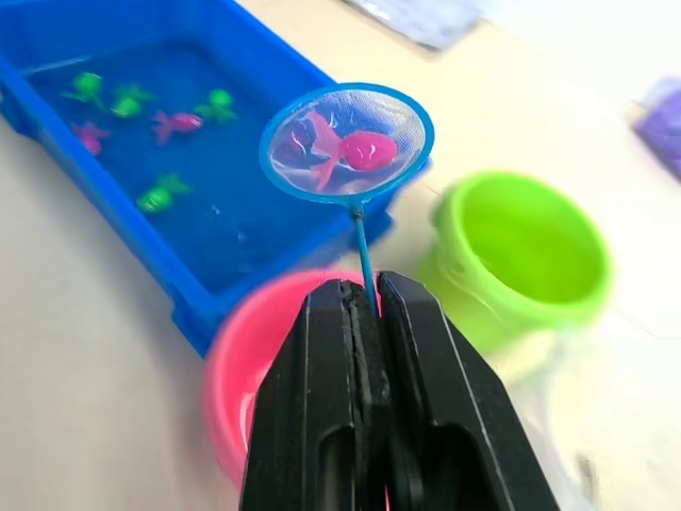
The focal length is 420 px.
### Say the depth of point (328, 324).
7.0 centimeters

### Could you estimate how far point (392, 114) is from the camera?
17.9 centimeters

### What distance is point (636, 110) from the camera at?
50.9 centimeters

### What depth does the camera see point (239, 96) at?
36.8 centimeters

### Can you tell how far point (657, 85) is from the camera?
54.4 centimeters

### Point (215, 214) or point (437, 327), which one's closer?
point (437, 327)

